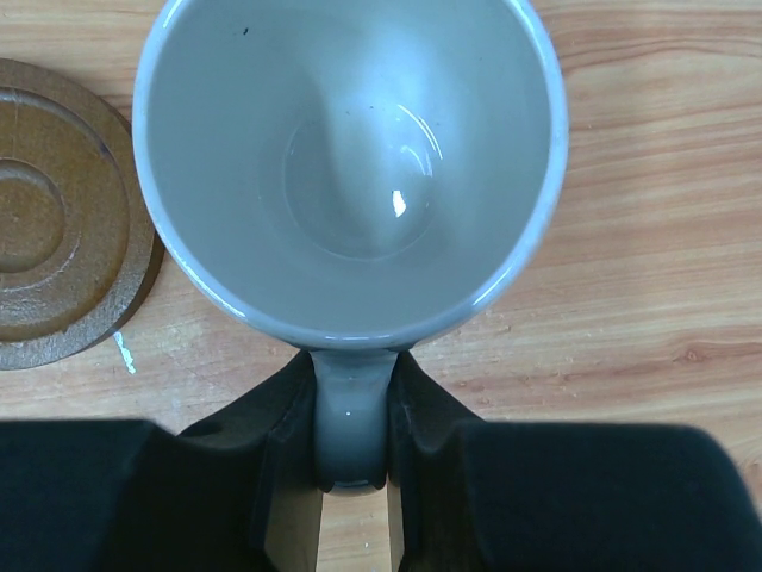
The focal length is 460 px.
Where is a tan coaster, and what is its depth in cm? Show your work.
Position in the image: (80, 244)
Edge pixels: (81, 87), (81, 349)
Size in pixels = 349 - 87 = 262 px
Physical size: about 9.4 cm
Depth = focal length * physical size / size in pixels = 460 * 9.4 / 262 = 16.5 cm
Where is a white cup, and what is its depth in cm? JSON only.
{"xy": [353, 161], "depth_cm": 14.3}
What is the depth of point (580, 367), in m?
0.19
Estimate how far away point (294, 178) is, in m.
0.14
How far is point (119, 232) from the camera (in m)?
0.17
